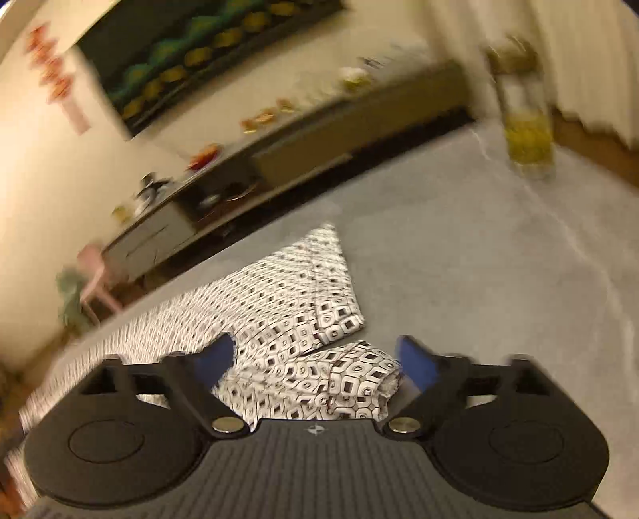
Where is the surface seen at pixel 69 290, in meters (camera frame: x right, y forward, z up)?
(-2.138, 1.910, -0.187)

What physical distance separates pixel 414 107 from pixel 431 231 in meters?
1.228

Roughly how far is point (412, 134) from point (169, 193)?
4.318 feet

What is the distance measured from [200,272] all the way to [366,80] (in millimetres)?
1376

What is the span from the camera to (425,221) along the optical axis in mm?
321

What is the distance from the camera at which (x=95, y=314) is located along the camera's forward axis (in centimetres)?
186.4

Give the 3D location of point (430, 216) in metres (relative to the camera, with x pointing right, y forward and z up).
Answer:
(0.127, 0.322, 0.059)

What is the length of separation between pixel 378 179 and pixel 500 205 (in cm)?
20.5

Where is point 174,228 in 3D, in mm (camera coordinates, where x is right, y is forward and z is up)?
(-795, 1507, 225)

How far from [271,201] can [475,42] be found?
1.382 metres

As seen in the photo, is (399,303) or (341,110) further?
(341,110)

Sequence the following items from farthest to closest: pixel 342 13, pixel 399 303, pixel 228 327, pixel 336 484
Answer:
pixel 342 13
pixel 228 327
pixel 399 303
pixel 336 484

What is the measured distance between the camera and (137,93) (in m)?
1.220

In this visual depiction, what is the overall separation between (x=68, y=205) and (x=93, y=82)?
0.960 metres

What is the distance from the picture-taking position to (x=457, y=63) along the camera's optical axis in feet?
3.556

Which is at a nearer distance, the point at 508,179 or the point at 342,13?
the point at 508,179

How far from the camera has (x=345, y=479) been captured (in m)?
0.045

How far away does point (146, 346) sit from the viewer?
0.409 metres

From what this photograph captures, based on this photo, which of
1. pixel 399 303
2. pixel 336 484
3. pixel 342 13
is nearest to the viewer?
pixel 336 484

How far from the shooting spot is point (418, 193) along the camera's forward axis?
366 millimetres

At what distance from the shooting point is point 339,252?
1.145ft

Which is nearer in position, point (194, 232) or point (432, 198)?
point (432, 198)

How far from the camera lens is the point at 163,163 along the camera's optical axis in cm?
159.8
